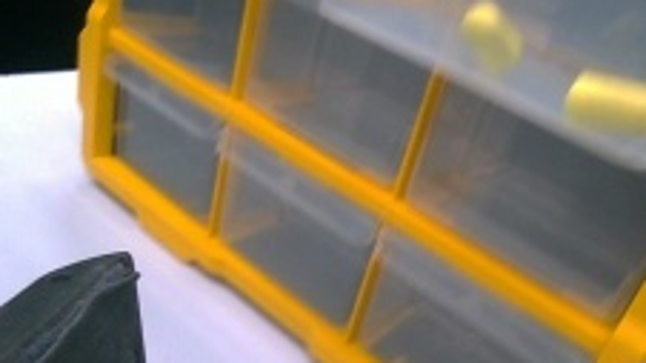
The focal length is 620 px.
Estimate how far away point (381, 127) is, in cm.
30.8
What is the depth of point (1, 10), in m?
1.064
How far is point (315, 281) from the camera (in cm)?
36.2
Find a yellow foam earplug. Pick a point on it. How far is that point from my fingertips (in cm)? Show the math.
Where the fingertips would meet: pixel (428, 270), depth ≈ 11.2 cm
Yellow foam earplug: pixel (493, 35), depth ≈ 16.2 cm
Ahead = object depth - fingertip depth = 16.2 - 11.2 = 5.0 cm
Right of the fingertips ≈ 2.1 cm
Down from the fingertips ≈ -5.8 cm
Total distance = √(ahead² + right² + down²) = √(5.0² + 2.1² + (-5.8)²) = 7.9 cm
